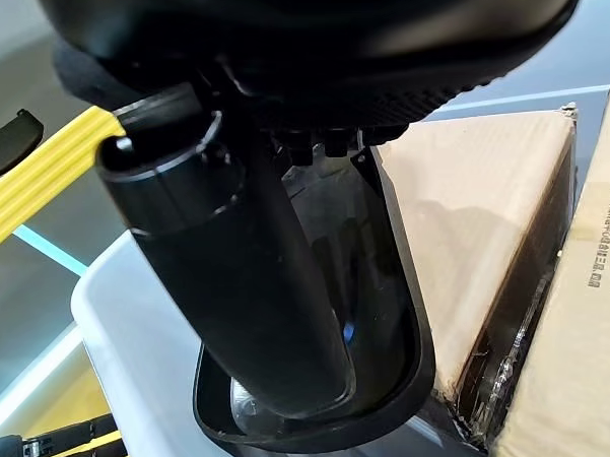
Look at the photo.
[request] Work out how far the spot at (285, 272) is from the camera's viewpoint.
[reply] Around 62 mm
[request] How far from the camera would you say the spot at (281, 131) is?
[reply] Around 66 mm
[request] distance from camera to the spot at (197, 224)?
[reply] Around 52 mm
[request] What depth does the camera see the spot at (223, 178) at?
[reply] Around 51 mm
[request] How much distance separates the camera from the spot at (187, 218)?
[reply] Around 51 mm
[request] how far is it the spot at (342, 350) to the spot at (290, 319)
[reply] Around 26 mm
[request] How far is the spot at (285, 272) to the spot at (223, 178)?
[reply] Around 23 mm
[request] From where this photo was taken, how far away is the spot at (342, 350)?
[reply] Around 84 mm
